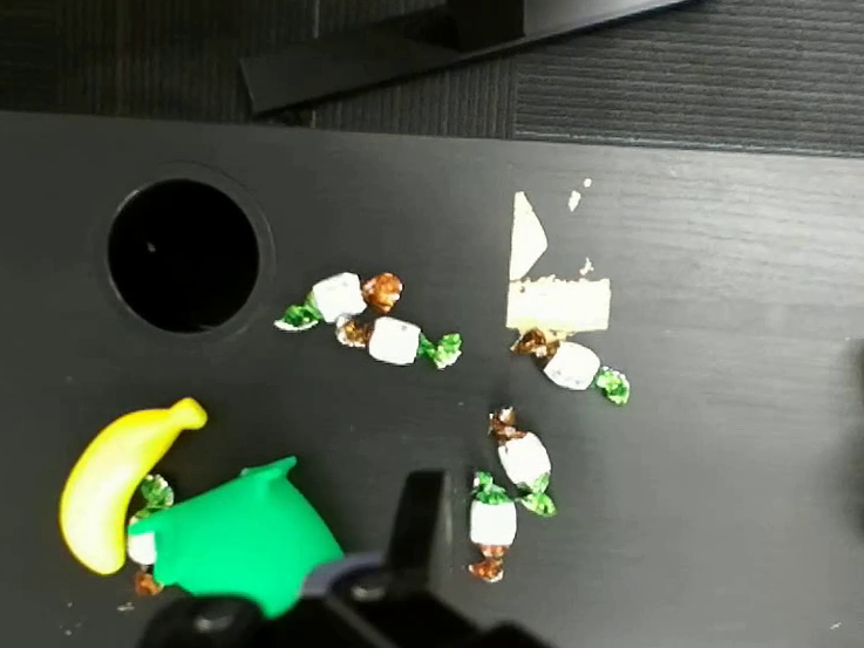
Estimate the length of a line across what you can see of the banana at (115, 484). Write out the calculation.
Physical size ~ 8.7 cm
Edge pixels: (74, 557), (160, 408)
Apparent size = sqrt((160 - 74)**2 + (557 - 408)**2) = 172 px
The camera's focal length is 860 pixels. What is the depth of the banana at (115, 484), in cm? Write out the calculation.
Distance = focal length * physical size / apparent size = 860 * 8.7 / 172 = 43.5 cm
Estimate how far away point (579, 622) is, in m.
0.447
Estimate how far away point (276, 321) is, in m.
0.421
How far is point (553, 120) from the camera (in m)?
1.153
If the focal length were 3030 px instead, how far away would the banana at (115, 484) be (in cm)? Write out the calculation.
Distance = focal length * physical size / apparent size = 3030 * 8.7 / 172 = 153.3 cm
